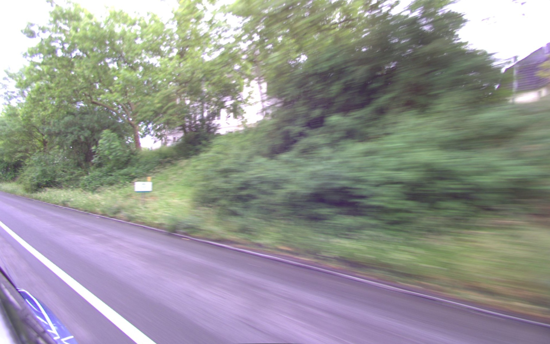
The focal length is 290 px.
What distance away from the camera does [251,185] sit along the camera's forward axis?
845 centimetres

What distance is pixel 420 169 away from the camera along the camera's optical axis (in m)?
4.99

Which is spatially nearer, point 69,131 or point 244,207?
point 244,207

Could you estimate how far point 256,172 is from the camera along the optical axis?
25.7 feet

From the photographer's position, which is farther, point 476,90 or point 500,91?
point 500,91

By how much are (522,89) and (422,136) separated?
5619mm

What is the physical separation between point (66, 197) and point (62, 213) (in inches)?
142

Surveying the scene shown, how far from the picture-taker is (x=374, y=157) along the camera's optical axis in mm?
6104

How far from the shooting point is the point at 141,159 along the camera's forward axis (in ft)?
77.1

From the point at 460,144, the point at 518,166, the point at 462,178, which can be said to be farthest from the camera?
the point at 460,144

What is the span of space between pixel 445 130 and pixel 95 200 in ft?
48.9

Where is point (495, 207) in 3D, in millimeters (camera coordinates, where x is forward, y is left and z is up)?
(5023, -3945, -620)

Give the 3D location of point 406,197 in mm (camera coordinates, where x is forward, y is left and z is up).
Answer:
(5062, -2405, -461)

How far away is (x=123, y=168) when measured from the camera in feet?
62.5

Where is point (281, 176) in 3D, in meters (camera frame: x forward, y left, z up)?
(6.89, -0.25, -0.12)

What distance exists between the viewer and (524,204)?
4756 mm

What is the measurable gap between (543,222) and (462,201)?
136 centimetres

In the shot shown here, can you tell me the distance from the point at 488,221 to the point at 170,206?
9287 millimetres

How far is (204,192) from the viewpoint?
9.32 meters

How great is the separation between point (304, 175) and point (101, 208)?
10413mm

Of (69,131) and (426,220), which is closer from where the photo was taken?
(426,220)

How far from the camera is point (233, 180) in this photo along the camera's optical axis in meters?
8.27

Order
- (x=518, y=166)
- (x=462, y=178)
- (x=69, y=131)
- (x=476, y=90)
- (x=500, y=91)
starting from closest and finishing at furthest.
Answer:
(x=518, y=166) → (x=462, y=178) → (x=476, y=90) → (x=500, y=91) → (x=69, y=131)
